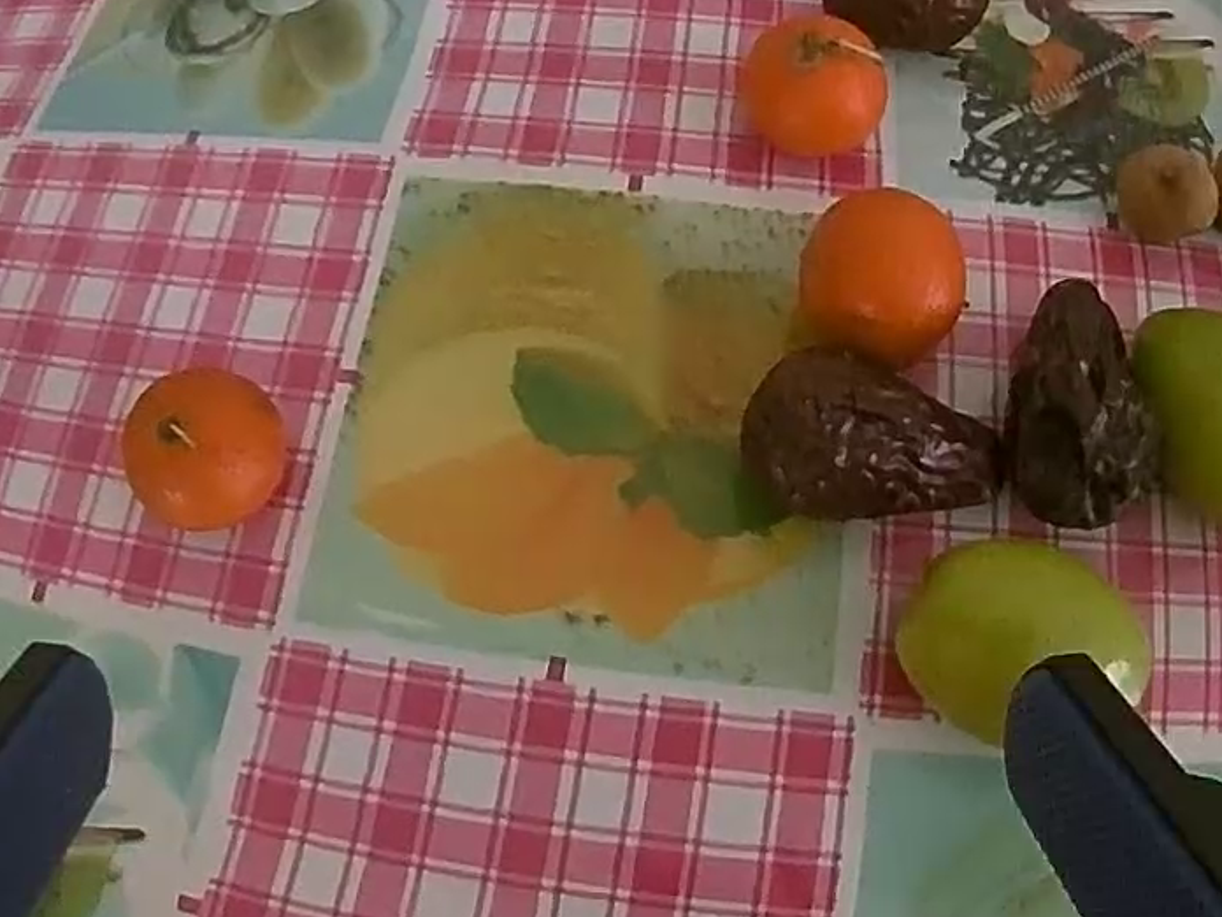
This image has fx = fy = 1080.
1. How much jaw opening does the orange @ (885,269) require?
1.4 inches
2. From the camera, how far is the orange @ (885,269)?
8.4 inches
3. From the camera, how far is the green fruit @ (992,610)?
7.0 inches
